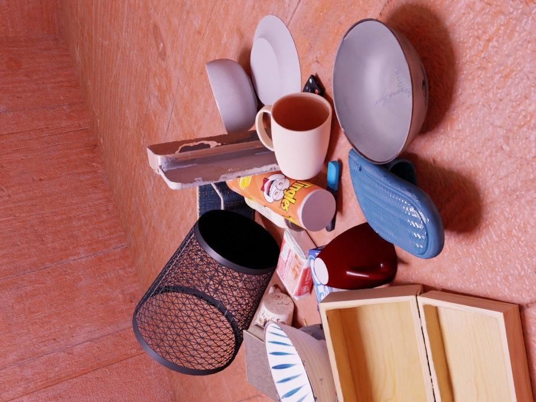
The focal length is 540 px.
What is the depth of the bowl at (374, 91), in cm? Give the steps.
Opposite edges: (378, 20), (378, 164)
Real span across the line of sight ≈ 15.6 cm
Apparent span = 164 − 20 = 144 px
Depth = focal length × real span ÷ apparent span = 540 × 15.6 ÷ 144 = 58.5 cm
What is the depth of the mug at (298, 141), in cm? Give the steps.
Opposite edges: (297, 92), (297, 180)
Real span across the line of sight ≈ 12.3 cm
Apparent span = 180 − 92 = 88 px
Depth = focal length × real span ÷ apparent span = 540 × 12.3 ÷ 88 = 75.5 cm
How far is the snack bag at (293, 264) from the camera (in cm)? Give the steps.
Opposite edges: (299, 231), (294, 300)
Real span across the line of sight ≈ 11.7 cm
Apparent span = √((299 − 294)² + (300 − 231)²) = 69 px
Depth = focal length × real span ÷ apparent span = 540 × 11.7 ÷ 69 = 91.6 cm
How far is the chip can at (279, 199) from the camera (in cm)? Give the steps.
Opposite edges: (230, 179), (323, 229)
Real span across the line of sight ≈ 16.2 cm
Apparent span = √((323 − 230)² + (229 − 179)²) = 106 px
Depth = focal length × real span ÷ apparent span = 540 × 16.2 ÷ 106 = 82.5 cm
